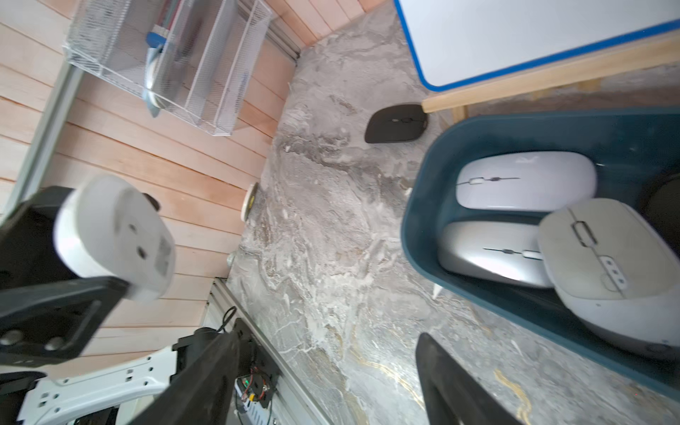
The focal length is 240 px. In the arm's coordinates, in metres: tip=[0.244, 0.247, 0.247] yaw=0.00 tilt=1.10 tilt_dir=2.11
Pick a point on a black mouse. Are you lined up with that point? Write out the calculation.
Black mouse: pixel (397, 123)
Where the gripper would land if lowered straight down: (487, 331)
Error right in the image ~ -0.054 m
Error up in the image ~ 0.277 m
Image right, in the arm's axes = (cos(yaw), sin(yaw)) = (cos(0.00), sin(0.00)) = (1.000, 0.000)
Image up, in the arm's axes = (-sin(yaw), cos(yaw)) = (0.000, 1.000)
Move = error right * image right + error up * image up = -0.054 * (1.000, 0.000) + 0.277 * (0.000, 1.000) = (-0.054, 0.277) m
New position = tip + move = (0.244, 0.247) + (-0.054, 0.277) = (0.190, 0.524) m
Length of the move = sqrt((-0.054)**2 + 0.277**2) = 0.282 m
Lined up (within 0.02 m)? 0.282 >= 0.02, so no
